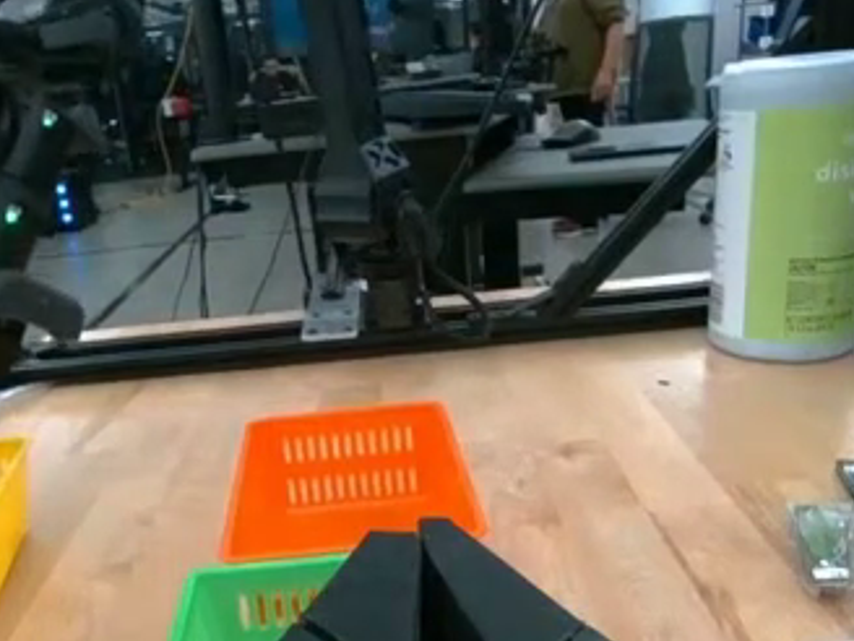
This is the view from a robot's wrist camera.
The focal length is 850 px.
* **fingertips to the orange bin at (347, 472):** 15.0 inches
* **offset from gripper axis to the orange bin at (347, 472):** left by 0.2 inches / down by 5.9 inches
